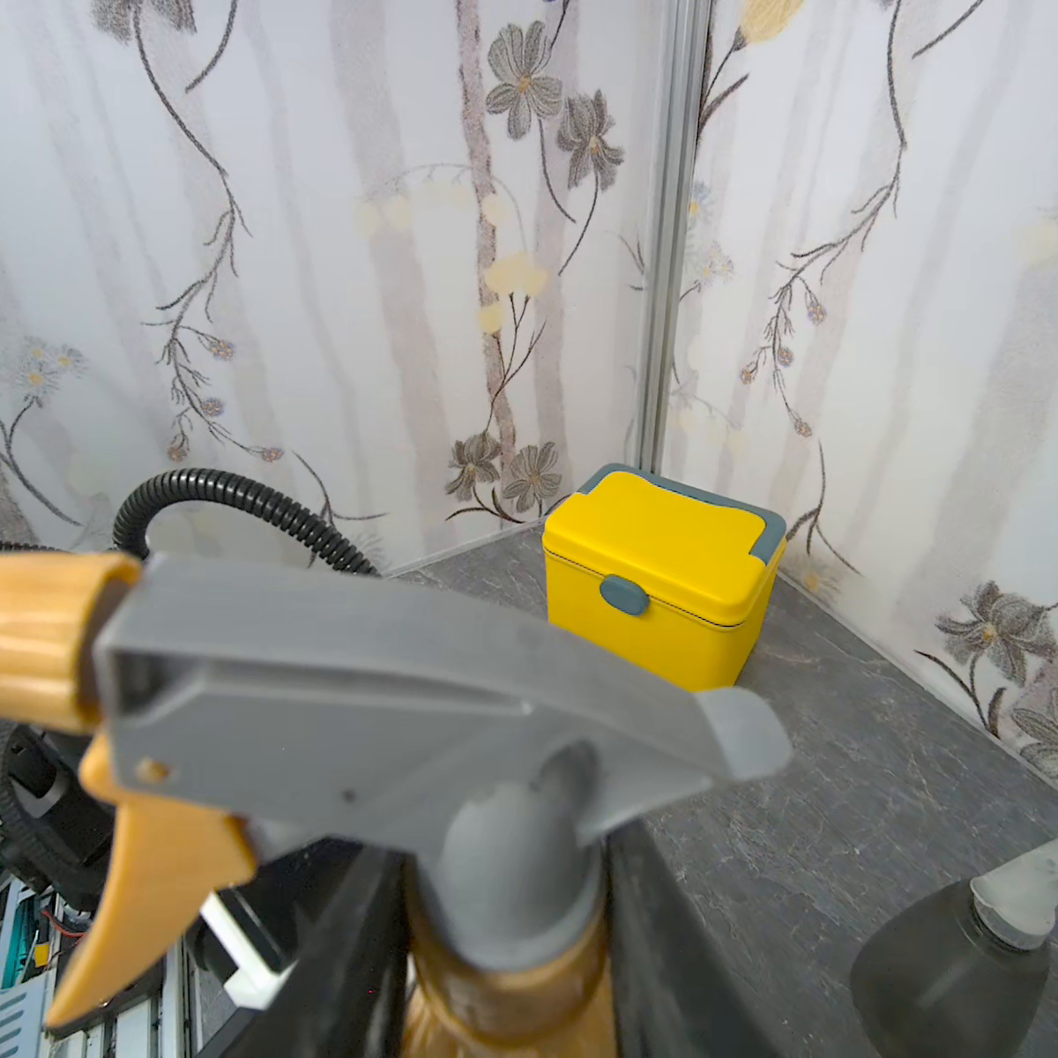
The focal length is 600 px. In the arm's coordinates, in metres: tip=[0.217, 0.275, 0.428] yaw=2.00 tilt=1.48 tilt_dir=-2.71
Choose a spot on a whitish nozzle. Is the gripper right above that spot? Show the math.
Whitish nozzle: pixel (1018, 894)
Where the gripper would land: (502, 855)
Gap right in the image ~ 0.253 m
Gap up in the image ~ 0.110 m (as if seen from straight overhead; perspective puts the point's pixel below the landing spot)
Image right, in the arm's axes = (cos(yaw), sin(yaw)) = (cos(2.00), sin(2.00)) = (-0.416, 0.909)
Image up, in the arm's axes = (-sin(yaw), cos(yaw)) = (-0.909, -0.416)
Move = gap right * image right + gap up * image up = 0.253 * (-0.416, 0.909) + 0.110 * (-0.909, -0.416) = (-0.205, 0.184) m
Target = tip + move = (0.217, 0.275) + (-0.205, 0.184) = (0.012, 0.459) m
Distance to move = sqrt((-0.205)**2 + 0.184**2) = 0.275 m
Lined up (within 0.02 m)? 0.275 >= 0.02, so no
